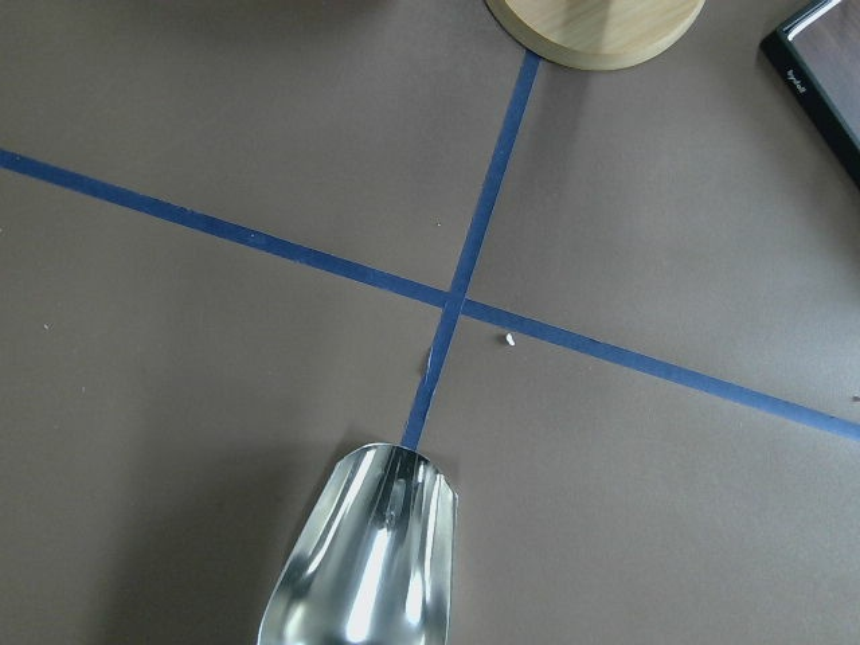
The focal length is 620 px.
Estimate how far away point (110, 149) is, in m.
0.352
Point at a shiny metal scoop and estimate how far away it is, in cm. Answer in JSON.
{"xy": [366, 578], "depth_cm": 33.0}
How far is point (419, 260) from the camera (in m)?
0.364
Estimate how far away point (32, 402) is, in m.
0.345
